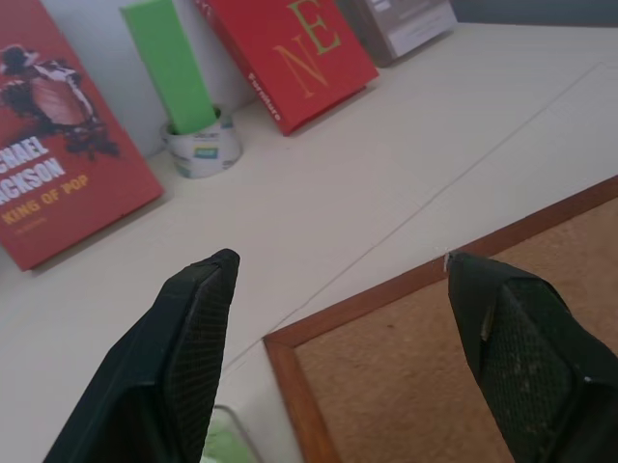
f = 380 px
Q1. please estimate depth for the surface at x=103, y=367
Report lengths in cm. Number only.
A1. 6.1

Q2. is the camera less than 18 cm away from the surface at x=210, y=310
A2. yes

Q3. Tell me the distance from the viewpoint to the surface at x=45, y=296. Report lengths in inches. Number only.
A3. 14.5

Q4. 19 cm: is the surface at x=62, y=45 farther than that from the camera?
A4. yes

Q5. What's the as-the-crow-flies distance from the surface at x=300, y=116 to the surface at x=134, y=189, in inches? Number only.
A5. 8.8

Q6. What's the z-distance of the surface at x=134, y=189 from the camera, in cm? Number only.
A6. 43.1

